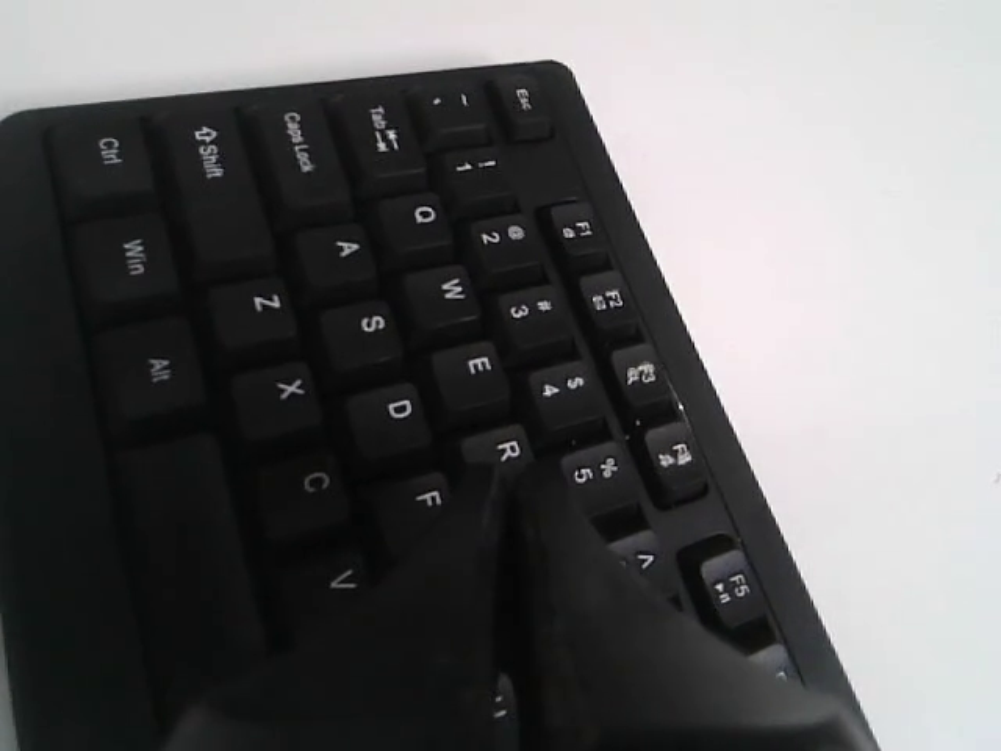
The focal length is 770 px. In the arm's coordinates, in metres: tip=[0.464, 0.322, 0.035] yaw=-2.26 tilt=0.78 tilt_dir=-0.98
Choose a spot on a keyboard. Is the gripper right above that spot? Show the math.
Keyboard: pixel (315, 313)
Spot straight below the gripper: (461, 577)
Error right in the image ≈ -0.032 m
Error up in the image ≈ 0.051 m
Image right, in the arm's axes = (cos(yaw), sin(yaw)) = (cos(-2.26), sin(-2.26)) = (-0.636, -0.772)
Image up, in the arm's axes = (-sin(yaw), cos(yaw)) = (0.772, -0.636)
Move = error right · image right + error up · image up = -0.032 · (-0.636, -0.772) + 0.051 · (0.772, -0.636) = (0.060, -0.008) m
Target = tip + move = (0.464, 0.322) + (0.060, -0.008) = (0.524, 0.314) m
Distance to move = √(0.060² + (-0.008)²) = 0.061 m
Lined up (within 0.02 m)? 0.061 ≥ 0.02, so no
